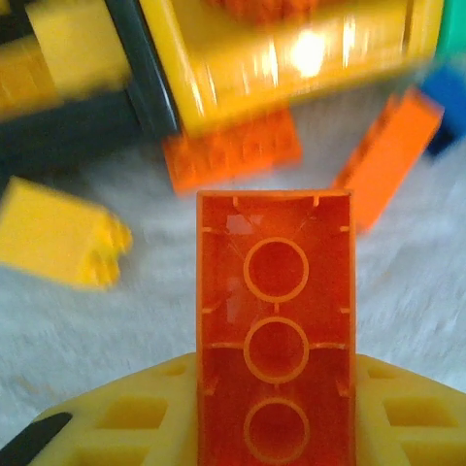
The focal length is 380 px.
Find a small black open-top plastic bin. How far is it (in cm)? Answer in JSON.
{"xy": [53, 138], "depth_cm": 14.9}
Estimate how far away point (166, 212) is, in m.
0.183
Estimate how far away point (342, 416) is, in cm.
7.4
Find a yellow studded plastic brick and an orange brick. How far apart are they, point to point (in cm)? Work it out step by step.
Yellow studded plastic brick: at (50, 235), depth: about 14.7 cm
Orange brick: at (400, 135), depth: about 16.4 cm
Offset across the image: about 14.8 cm
Depth offset = 16.4 - 14.7 = 1.7 cm
Straight-line distance = sqrt(offset across the image^2 + depth offset^2) = sqrt(14.8^2 + 1.7^2) = 14.9 cm
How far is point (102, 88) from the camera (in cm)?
14.7
